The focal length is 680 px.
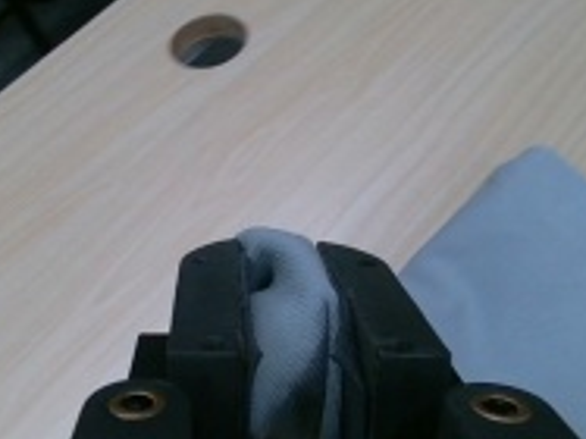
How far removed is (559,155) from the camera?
0.36 m

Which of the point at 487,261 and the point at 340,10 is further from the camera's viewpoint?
the point at 340,10

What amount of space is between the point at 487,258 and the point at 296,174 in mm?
106

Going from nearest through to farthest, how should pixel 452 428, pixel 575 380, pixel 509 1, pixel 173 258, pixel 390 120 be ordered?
1. pixel 452 428
2. pixel 575 380
3. pixel 173 258
4. pixel 390 120
5. pixel 509 1

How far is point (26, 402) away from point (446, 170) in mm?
235

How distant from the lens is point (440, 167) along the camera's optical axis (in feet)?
1.18

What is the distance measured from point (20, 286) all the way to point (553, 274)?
0.26m

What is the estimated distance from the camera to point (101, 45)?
0.45 m

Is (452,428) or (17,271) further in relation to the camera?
(17,271)

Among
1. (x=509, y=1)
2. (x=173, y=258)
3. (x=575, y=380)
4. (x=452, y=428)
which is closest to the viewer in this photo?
(x=452, y=428)

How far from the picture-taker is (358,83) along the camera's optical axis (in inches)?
15.71

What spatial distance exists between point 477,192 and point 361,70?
0.11 metres

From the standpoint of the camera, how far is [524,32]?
16.05 inches

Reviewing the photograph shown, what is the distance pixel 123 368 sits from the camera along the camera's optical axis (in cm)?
30.8

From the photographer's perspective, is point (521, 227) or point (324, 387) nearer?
point (324, 387)

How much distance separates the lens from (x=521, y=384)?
286mm

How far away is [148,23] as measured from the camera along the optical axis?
0.45 metres

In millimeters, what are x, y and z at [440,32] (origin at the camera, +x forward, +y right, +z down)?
(415, 84, -108)

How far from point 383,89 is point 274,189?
89mm

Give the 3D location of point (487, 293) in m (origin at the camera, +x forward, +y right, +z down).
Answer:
(0.312, 0.085, 0.033)

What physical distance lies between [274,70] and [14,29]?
48.99 inches

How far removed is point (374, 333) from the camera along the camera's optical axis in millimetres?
84

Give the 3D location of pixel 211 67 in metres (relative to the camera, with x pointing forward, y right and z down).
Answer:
(0.420, -0.051, -0.092)
